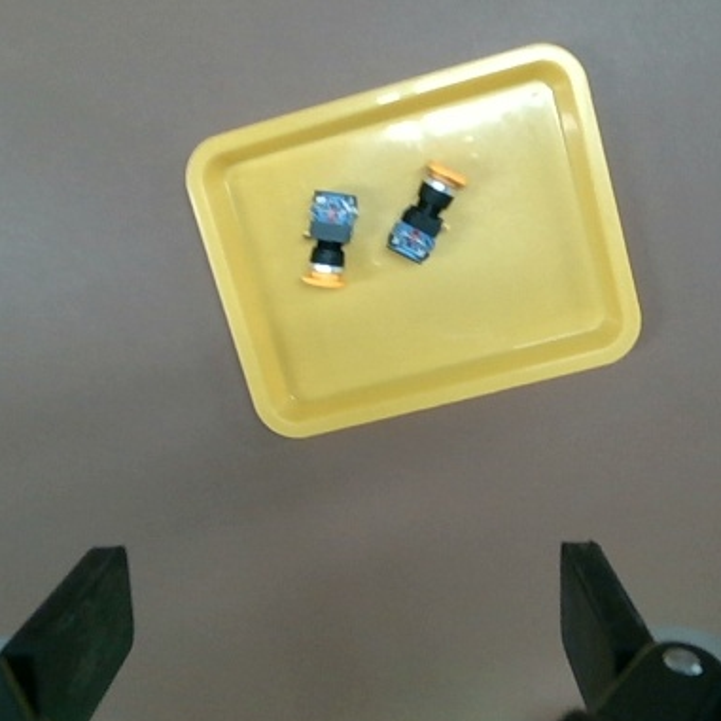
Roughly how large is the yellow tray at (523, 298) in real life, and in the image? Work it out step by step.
Real span ≈ 33.5 cm
Edges: (221, 302), (611, 192)
Apparent span = √((611 - 221)² + (302 - 192)²) = 405 px
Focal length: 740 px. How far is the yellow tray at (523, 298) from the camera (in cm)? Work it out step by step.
Distance from the camera = focal length × real span / apparent span = 740 × 33.5 / 405 = 61.2 cm
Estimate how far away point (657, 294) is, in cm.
61.6
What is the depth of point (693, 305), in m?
0.615
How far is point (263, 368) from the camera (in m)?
0.633
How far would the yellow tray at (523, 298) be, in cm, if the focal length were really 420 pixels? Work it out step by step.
Distance from the camera = focal length × real span / apparent span = 420 × 33.5 / 405 = 34.7 cm
